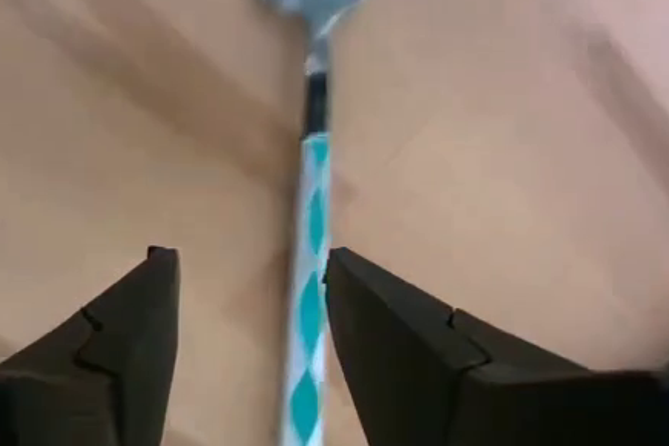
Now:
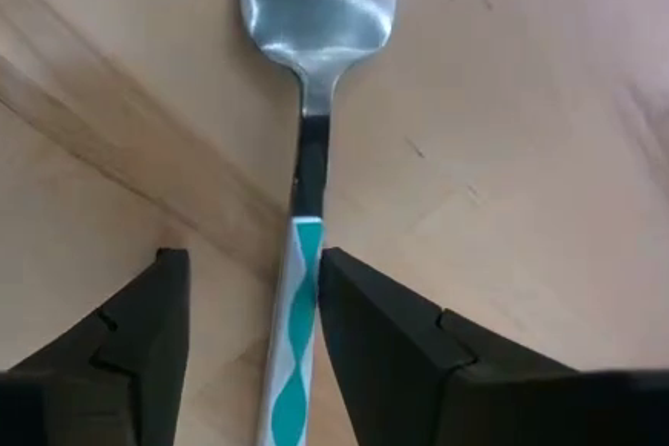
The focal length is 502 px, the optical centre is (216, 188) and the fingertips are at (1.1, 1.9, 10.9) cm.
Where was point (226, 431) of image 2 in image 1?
[256, 337]
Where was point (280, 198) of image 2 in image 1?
[293, 126]
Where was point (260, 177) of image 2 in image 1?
[275, 107]
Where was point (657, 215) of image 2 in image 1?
[606, 135]
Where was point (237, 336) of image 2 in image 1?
[262, 248]
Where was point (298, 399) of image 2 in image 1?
[316, 301]
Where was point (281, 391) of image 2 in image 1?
[302, 291]
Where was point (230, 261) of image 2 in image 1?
[254, 183]
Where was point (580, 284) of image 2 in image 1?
[546, 198]
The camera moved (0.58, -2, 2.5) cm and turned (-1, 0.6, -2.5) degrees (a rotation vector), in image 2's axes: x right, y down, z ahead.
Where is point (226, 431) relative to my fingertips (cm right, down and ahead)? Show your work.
In image 1: (256, 337)
Lens distortion: small
Corrected for the turn = (256, 337) rotated by (1, -0.6, 2.5) degrees = (244, 329)
Disparity in y = 329 - 431 = -102 px
Pixels from centre = 329 - 188 = 141 px
Depth = (focal length * move down - pixels from centre * move ahead) / disparity = (502 * (-2) - 141 * 2.5) / (-102) = (-1004 - 352.5) / (-102) = -1356.5 / (-102) = 13.3 cm
Right of the camera = (x - centre x) * depth / focal length = (226 - 216) * 13.3 / 502 = 0.3 cm
Down from the camera = (y - centre y) * depth / focal length = (431 - 188) * 13.3 / 502 = 6.4 cm
Offset = (right, down, depth) - fingertips = (0.3, 6.4, 13.3) - (1.1, 1.9, 10.9) = (-0.8, 4.5, 2.4) cm
Between the fingers? no
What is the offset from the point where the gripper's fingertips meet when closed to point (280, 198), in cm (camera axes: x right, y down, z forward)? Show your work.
In image 1: (293, 126)
Lens distortion: small
Corrected for the turn = (293, 126) rotated by (1, -0.6, 2.5) degrees = (291, 121)
Disparity in y = 121 - 198 = -77 px
Pixels from centre = 121 - 188 = -67 px
Depth = (focal length * move down - pixels from centre * move ahead) / disparity = (502 * (-2) - (-67) * 2.5) / (-77) = (-1004 - (-167.5)) / (-77) = -836.5 / (-77) = 10.9 cm
Right of the camera = (x - centre x) * depth / focal length = (280 - 216) * 10.9 / 502 = 1.4 cm
Down from the camera = (y - centre y) * depth / focal length = (198 - 188) * 10.9 / 502 = 0.2 cm
Offset = (right, down, depth) - fingertips = (1.4, 0.2, 10.9) - (1.1, 1.9, 10.9) = (0.3, -1.7, 0.0) cm
Between the fingers? maybe
